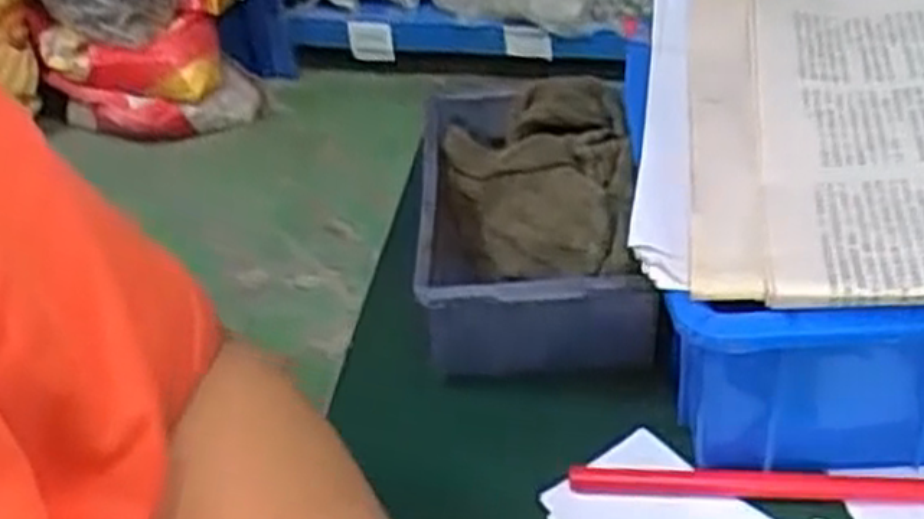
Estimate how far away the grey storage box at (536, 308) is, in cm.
47.6
